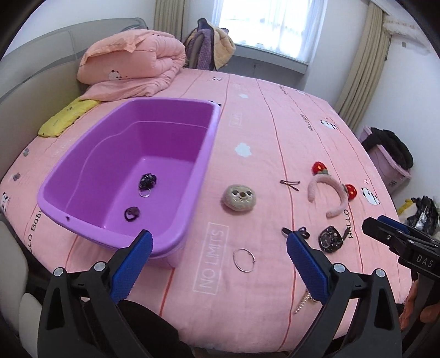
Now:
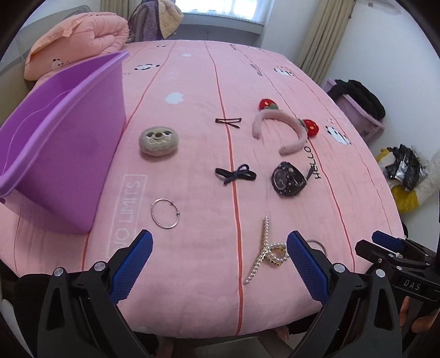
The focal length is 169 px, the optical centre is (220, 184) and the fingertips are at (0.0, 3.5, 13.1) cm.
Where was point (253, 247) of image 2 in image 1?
[302, 289]
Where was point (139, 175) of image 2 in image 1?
[222, 225]
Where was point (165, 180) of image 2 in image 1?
[244, 233]
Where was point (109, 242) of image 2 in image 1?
[195, 278]
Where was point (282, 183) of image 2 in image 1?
[327, 243]
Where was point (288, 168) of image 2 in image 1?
[333, 233]
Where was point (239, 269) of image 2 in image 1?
[291, 303]
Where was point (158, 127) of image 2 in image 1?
[240, 185]
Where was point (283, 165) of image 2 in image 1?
[330, 229]
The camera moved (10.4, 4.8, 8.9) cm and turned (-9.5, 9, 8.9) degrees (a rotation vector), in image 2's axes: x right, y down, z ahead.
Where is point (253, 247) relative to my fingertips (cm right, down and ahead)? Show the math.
Match in image 1: (302, 289)
Lens distortion: too large to triangulate
Depth by eye ~ 24.7 cm
Right of the camera ~ 5.2 cm
Down from the camera ~ 9.8 cm
From the fingertips = (right, down, depth) - fingertips = (5.2, 9.8, 24.7) - (0.0, 3.5, 13.1) = (5.2, 6.3, 11.6) cm
Would closing now pinch that exact spot? no
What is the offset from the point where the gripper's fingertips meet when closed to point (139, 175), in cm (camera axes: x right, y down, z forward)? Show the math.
Match in image 1: (222, 225)
Lens distortion: too large to triangulate
Depth by eye ~ 28.4 cm
Right of the camera ~ -14.9 cm
Down from the camera ~ -1.7 cm
From the fingertips = (right, down, depth) - fingertips = (-14.9, -1.7, 28.4) - (0.0, 3.5, 13.1) = (-14.9, -5.2, 15.3) cm
Would closing now pinch that exact spot? no
